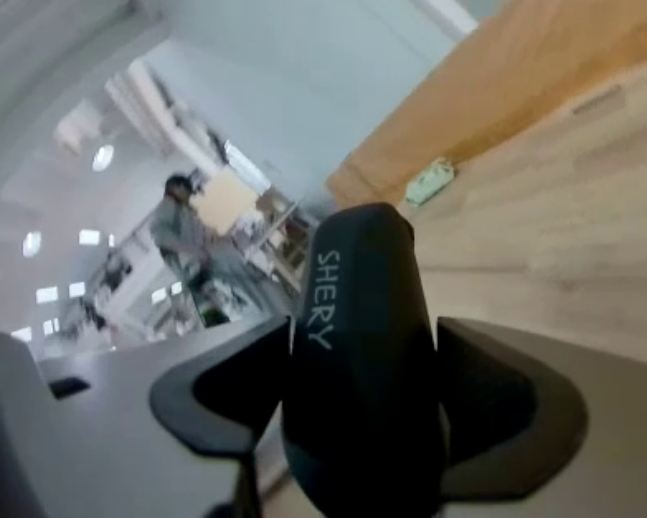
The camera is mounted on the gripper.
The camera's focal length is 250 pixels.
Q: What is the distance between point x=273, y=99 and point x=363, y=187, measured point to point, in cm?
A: 70 cm
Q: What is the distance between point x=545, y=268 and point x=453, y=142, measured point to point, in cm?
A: 53 cm
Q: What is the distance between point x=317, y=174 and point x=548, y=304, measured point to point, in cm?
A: 151 cm
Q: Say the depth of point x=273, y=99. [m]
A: 1.17 m
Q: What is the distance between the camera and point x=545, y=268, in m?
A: 0.25 m
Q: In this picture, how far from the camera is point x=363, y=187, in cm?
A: 119 cm
